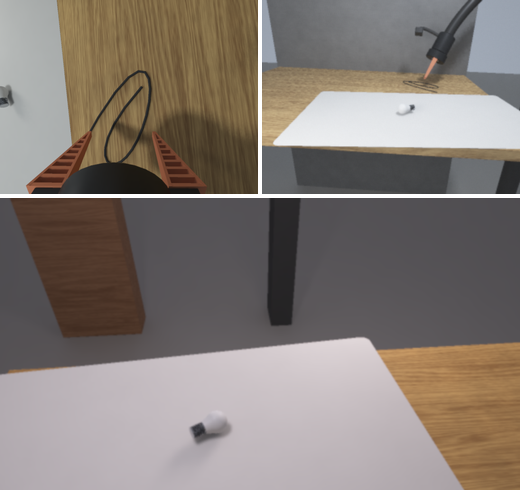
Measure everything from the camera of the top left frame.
Centering the claw on the bulb means moving it 267 millimetres left and 6 millimetres up.
The approach depth from the fingertips to the bulb is about 122 millimetres.
